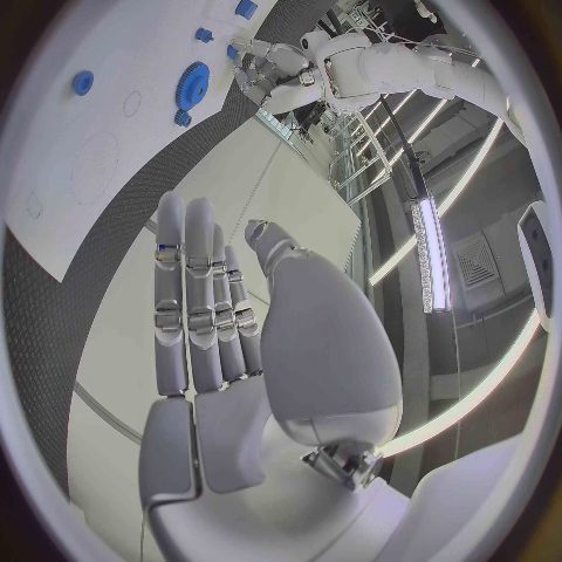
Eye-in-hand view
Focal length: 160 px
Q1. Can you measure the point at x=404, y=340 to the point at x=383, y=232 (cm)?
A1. 152.3 cm.

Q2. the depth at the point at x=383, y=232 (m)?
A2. 2.409 m.

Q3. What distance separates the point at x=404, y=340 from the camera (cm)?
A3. 177.1 cm.

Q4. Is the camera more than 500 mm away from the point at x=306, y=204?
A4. Yes.

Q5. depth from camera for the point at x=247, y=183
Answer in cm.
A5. 110.3 cm.

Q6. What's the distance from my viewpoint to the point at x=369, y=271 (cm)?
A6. 231.1 cm.

